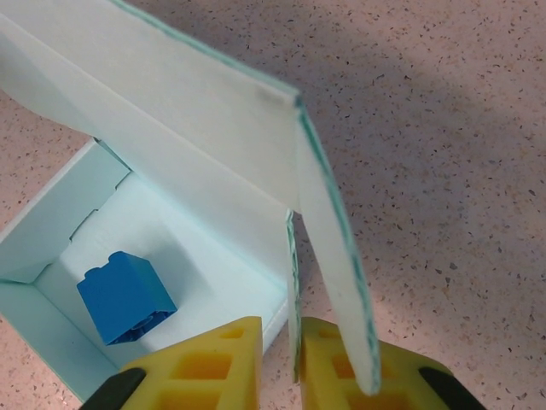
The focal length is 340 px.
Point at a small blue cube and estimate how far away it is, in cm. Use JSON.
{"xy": [128, 301], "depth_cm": 18.1}
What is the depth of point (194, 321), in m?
0.203
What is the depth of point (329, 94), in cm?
24.0
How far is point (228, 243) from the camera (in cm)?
21.0
